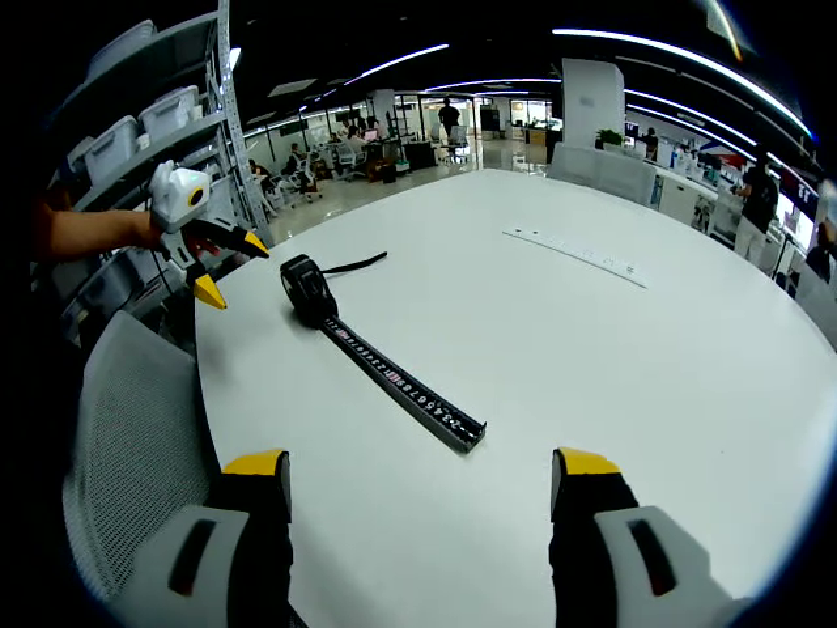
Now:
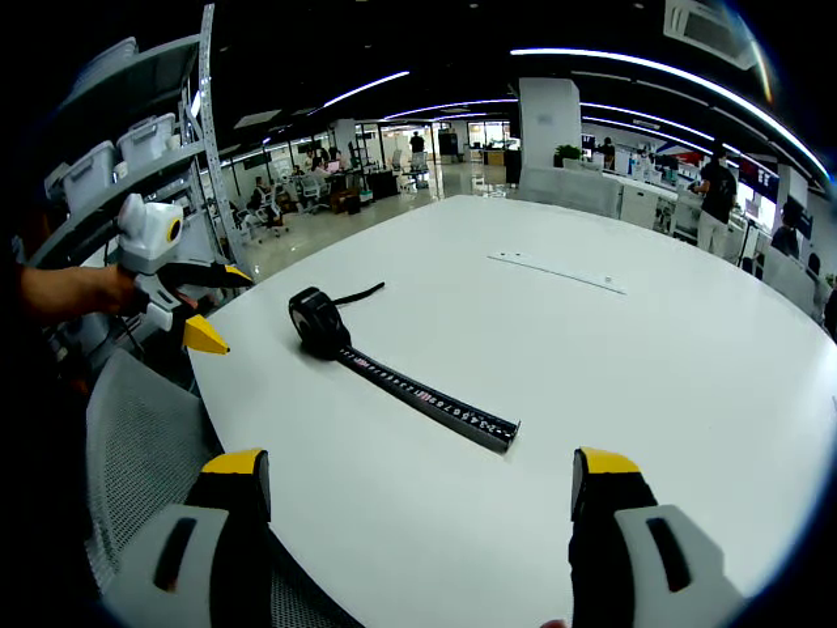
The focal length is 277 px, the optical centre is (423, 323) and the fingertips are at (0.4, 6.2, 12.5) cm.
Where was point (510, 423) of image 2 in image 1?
[475, 422]
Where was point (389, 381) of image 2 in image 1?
[363, 356]
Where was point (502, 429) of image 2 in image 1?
[467, 427]
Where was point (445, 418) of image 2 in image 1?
[409, 404]
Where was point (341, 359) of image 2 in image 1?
[325, 328]
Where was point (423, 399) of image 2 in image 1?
[391, 380]
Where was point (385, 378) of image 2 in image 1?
[360, 353]
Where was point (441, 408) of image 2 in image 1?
[407, 393]
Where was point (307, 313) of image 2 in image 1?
[293, 279]
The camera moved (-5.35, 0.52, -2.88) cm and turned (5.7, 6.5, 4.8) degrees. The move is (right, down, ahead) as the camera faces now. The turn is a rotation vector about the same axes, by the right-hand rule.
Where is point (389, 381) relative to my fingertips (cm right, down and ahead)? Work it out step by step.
In image 1: (363, 356)
Lens distortion: small
With the camera's turn undone = (363, 356) rotated by (-5.7, -6.5, -4.8) degrees = (332, 392)
Disparity in x = 332 - 389 = -57 px
Pixels from centre = 332 - 423 = -91 px
Depth = (focal length * move right - pixels from centre * move ahead) / disparity = (277 * (-5.35) - (-91) * (-2.88)) / (-57) = (-1481.95 - 262.08) / (-57) = -1744.03 / (-57) = 30.6 cm
Right of the camera = (x - centre x) * depth / focal length = (389 - 423) * 30.6 / 277 = -3.8 cm
Down from the camera = (y - centre y) * depth / focal length = (381 - 323) * 30.6 / 277 = 6.4 cm
From the fingertips = (right, down, depth) - fingertips = (-3.8, 6.4, 30.6) - (0.4, 6.2, 12.5) = (-4.2, 0.2, 18.1) cm
Is that point where the fingertips would close? no
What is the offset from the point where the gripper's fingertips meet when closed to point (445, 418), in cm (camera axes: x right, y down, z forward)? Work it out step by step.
In image 1: (409, 404)
Lens distortion: small
With the camera's turn undone = (409, 404) rotated by (-5.7, -6.5, -4.8) degrees = (385, 438)
Disparity in x = 385 - 445 = -60 px
Pixels from centre = 385 - 423 = -38 px
Depth = (focal length * move right - pixels from centre * move ahead) / disparity = (277 * (-5.35) - (-38) * (-2.88)) / (-60) = (-1481.95 - 109.44) / (-60) = -1591.39 / (-60) = 26.5 cm
Right of the camera ~ 2.2 cm
Down from the camera ~ 9.4 cm
From the fingertips = (right, down, depth) - fingertips = (2.2, 9.4, 26.5) - (0.4, 6.2, 12.5) = (1.8, 3.2, 14.0) cm
Is that point where the fingertips would close? no
